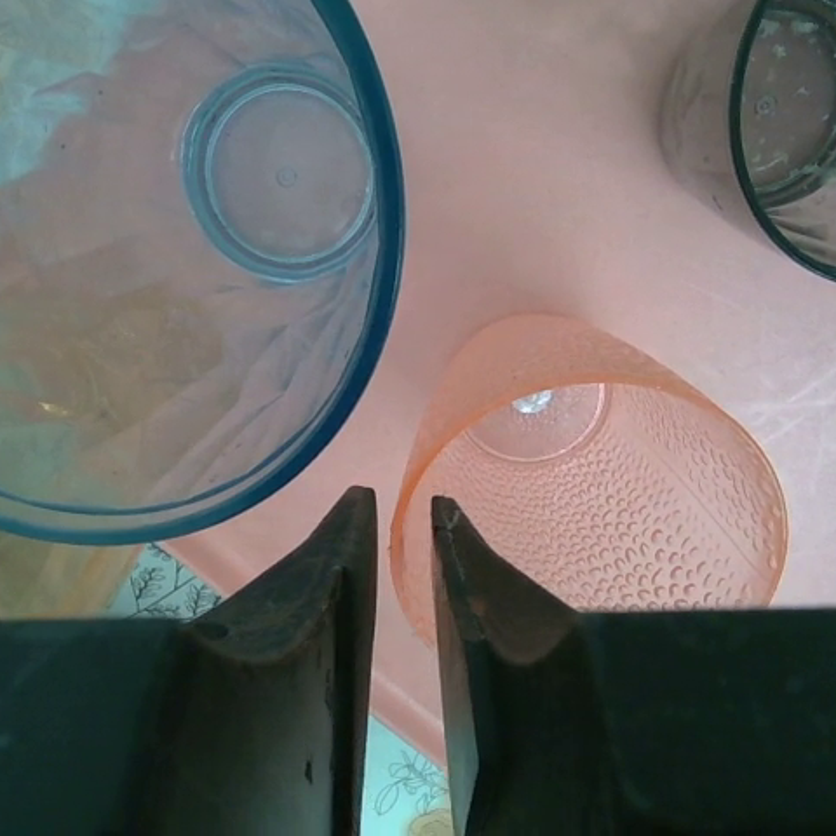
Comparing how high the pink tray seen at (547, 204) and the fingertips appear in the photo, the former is higher.
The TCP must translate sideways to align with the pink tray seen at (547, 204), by 4 cm to the right.
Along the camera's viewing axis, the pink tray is 20 cm out.
